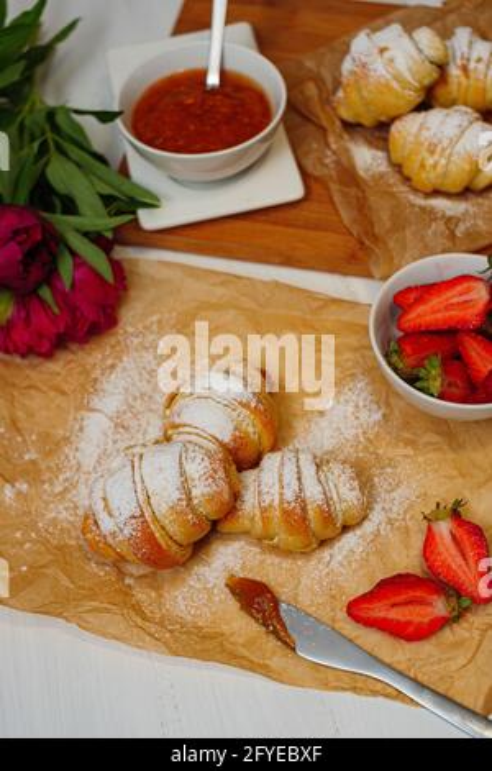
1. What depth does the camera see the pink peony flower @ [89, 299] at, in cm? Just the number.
82.6
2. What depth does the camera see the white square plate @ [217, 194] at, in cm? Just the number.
89.6
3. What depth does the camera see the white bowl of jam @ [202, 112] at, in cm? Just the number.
88.7
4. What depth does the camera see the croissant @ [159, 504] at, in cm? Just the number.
72.7
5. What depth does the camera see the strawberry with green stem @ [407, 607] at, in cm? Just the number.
71.5
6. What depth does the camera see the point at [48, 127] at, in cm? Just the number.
87.5
